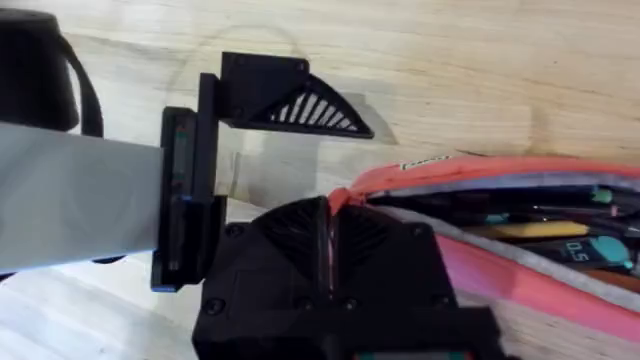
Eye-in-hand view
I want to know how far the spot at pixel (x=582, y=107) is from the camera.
Looks like 10.8 inches.

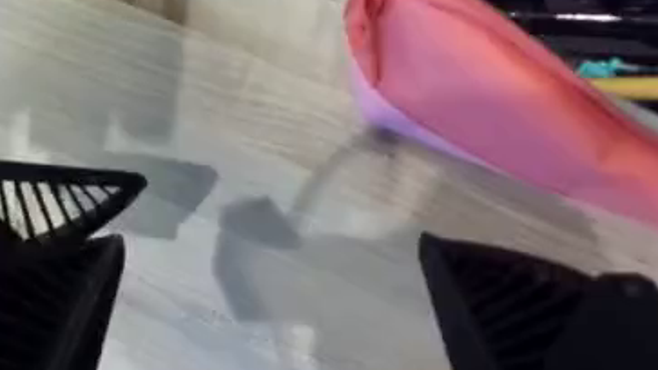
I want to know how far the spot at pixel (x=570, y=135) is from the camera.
Looks like 10.0 inches.

